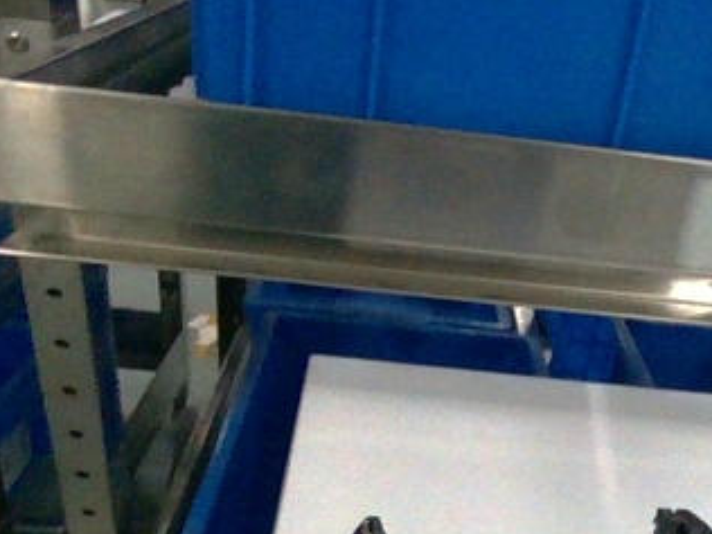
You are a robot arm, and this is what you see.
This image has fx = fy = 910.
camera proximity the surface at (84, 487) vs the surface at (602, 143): the surface at (602, 143)
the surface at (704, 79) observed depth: 0.49 m
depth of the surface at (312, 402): 0.57 m
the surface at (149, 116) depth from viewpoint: 0.50 m
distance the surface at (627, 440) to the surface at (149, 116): 0.34 m
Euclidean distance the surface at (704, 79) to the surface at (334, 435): 0.29 m
